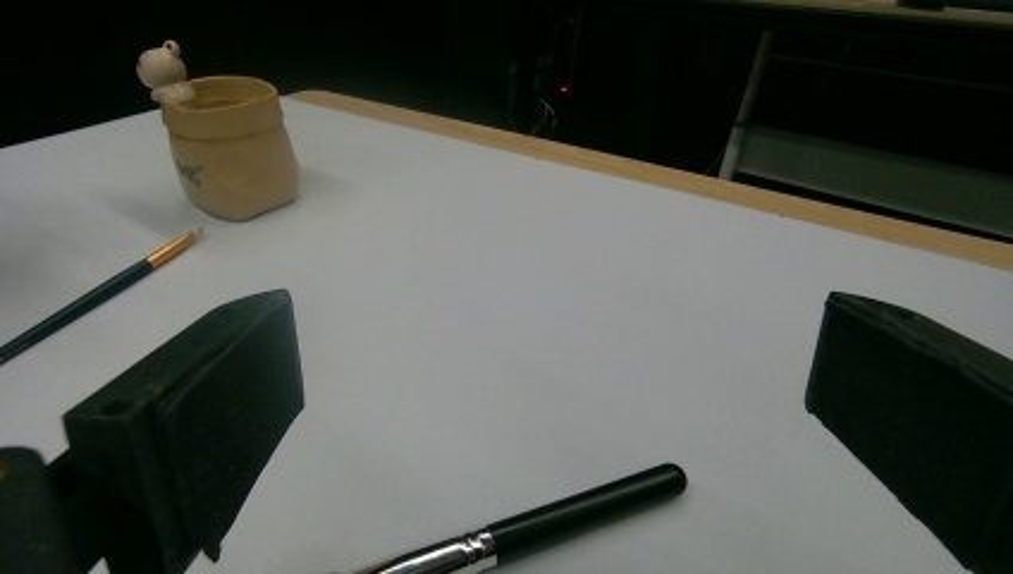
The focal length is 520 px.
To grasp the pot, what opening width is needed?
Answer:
7.0cm
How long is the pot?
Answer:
10.2cm
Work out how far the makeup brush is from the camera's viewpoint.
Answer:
16.3cm
